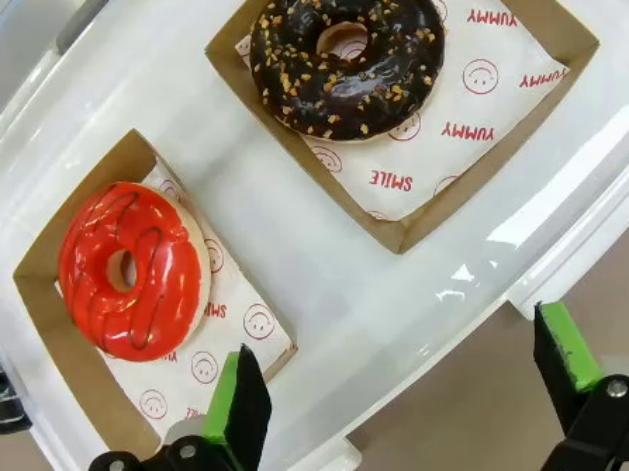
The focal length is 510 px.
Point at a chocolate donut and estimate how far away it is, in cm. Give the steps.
Position in the image: (327, 96)
Edge pixels: (251, 49), (442, 49)
Span in the image = 442 - 251 = 191 px
Physical span: about 8.8 cm
Depth = focal length * physical span / span in the image = 510 * 8.8 / 191 = 23.5 cm
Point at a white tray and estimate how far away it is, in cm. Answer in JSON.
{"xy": [375, 317], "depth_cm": 23.4}
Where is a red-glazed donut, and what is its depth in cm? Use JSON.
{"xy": [142, 324], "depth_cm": 23.3}
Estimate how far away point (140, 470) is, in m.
0.089
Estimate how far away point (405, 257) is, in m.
0.235
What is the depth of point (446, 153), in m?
0.234
